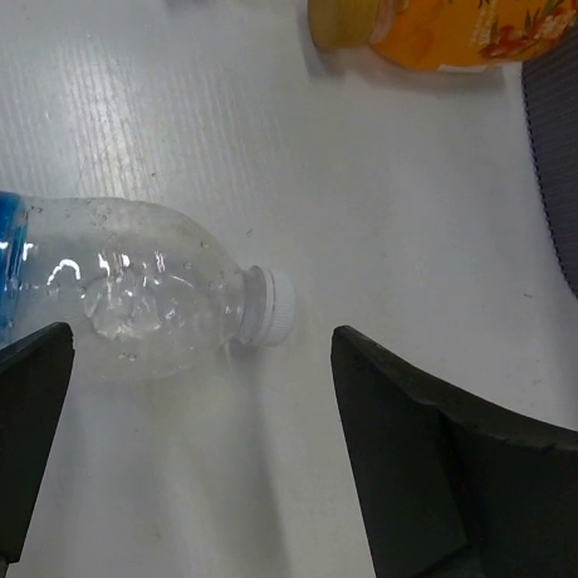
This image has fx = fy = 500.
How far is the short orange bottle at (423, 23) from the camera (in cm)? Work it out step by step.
Actual size: about 12.1 cm
Endpoints: (309, 23), (573, 23)
Size in the image = 573 - 309 = 264 px
Distance = focal length * actual size / size in the image = 500 * 12.1 / 264 = 22.9 cm
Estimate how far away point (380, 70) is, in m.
0.26
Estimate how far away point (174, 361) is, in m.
0.21
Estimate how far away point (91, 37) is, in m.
0.22
